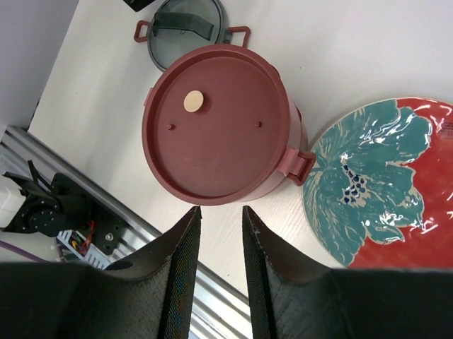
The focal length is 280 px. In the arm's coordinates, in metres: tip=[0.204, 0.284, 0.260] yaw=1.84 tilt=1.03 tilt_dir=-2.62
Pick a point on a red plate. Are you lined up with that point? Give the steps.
Red plate: pixel (382, 177)
Going straight down, the gripper lands at: (291, 204)
Error right in the picture ≈ 0.111 m
Error up in the picture ≈ 0.033 m
Picture right, in the arm's axes = (cos(yaw), sin(yaw)) = (cos(1.84), sin(1.84)) = (-0.266, 0.964)
Picture up, in the arm's axes = (-sin(yaw), cos(yaw)) = (-0.964, -0.266)
Move = error right × picture right + error up × picture up = 0.111 × (-0.266, 0.964) + 0.033 × (-0.964, -0.266) = (-0.061, 0.098) m
Goal = tip + move = (0.204, 0.284) + (-0.061, 0.098) = (0.143, 0.382) m
Distance to move = √((-0.061)² + 0.098²) = 0.115 m
Lined up (within 0.02 m)? 0.115 ≥ 0.02, so no
